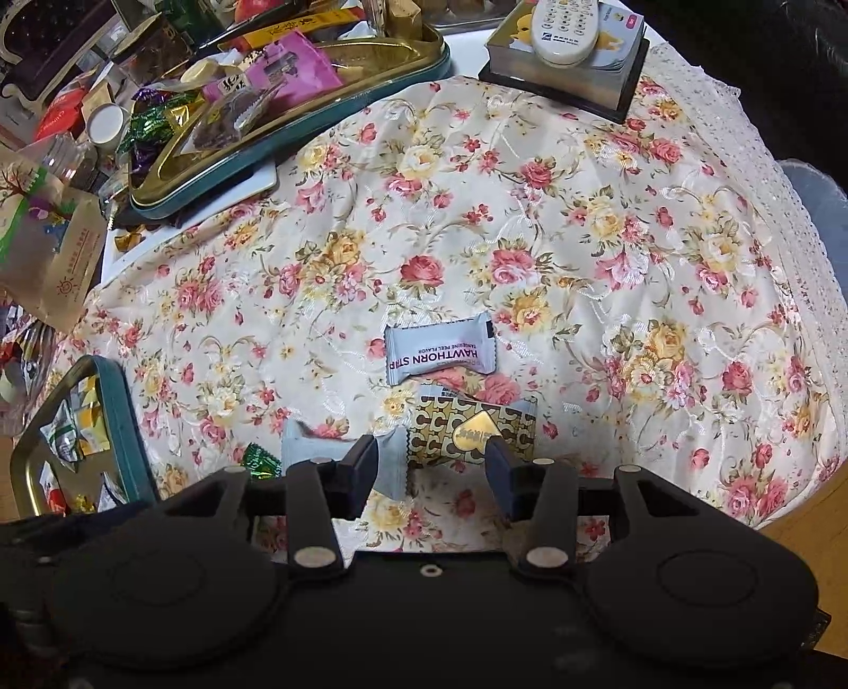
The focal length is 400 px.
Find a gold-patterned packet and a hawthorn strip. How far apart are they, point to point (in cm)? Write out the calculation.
Gold-patterned packet: at (471, 432), depth ≈ 19.7 cm
Hawthorn strip: at (439, 349), depth ≈ 21.5 cm
Difference in the image plane ≈ 4.5 cm
Depth difference = 21.5 - 19.7 = 1.8 cm
Straight-line distance = sqrt(difference in the image plane^2 + depth difference^2) = sqrt(4.5^2 + 1.8^2) = 4.8 cm
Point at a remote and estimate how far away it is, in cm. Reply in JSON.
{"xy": [567, 26], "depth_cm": 19.6}
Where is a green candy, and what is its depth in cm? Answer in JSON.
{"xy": [263, 461], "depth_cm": 22.6}
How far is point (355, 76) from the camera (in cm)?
24.5
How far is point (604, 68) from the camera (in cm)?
20.7
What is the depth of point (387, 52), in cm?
24.6
